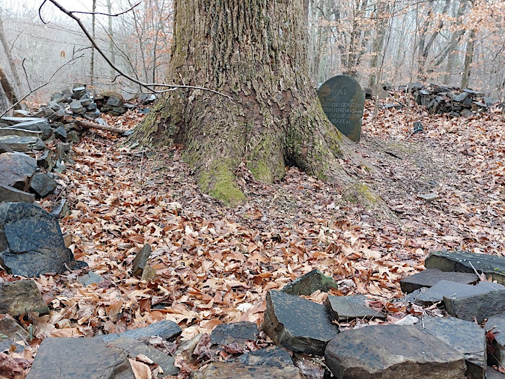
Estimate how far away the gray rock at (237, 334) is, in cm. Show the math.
Endpoints: (210, 336), (257, 330)
Physical size ~ 29.8 cm
Size in pixels = sqrt((257 - 210)**2 + (336 - 330)**2) = 47 px
Focal length ~ 360 px
Depth = focal length * physical size / size in pixels = 360 * 29.8 / 47 = 228.3 cm
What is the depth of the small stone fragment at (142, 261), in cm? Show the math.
Endpoints: (148, 243), (133, 275)
Physical size ~ 34.8 cm
Size in pixels = sqrt((148 - 133)**2 + (275 - 243)**2) = 35 px
Depth = focal length * physical size / size in pixels = 360 * 34.8 / 35 = 357.9 cm
